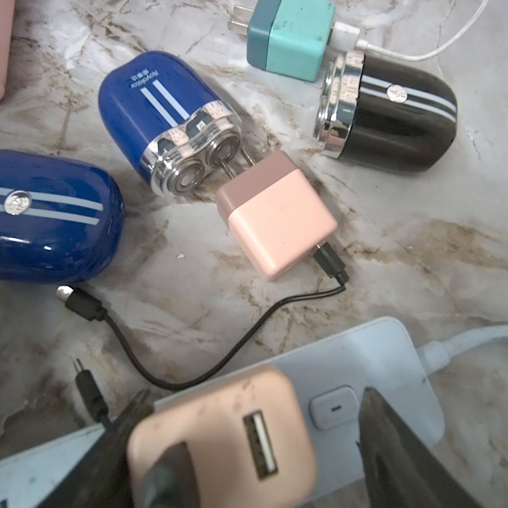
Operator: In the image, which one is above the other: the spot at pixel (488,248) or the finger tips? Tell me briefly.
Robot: In the image, the spot at pixel (488,248) is above the finger tips.
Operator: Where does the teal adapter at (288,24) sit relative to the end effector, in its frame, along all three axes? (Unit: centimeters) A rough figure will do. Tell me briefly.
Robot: 2 cm right, 11 cm up and 14 cm forward to reach the teal adapter at (288,24).
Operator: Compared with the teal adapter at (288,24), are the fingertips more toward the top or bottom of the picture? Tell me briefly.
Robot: The fingertips are closer to the bottom edge than the teal adapter at (288,24).
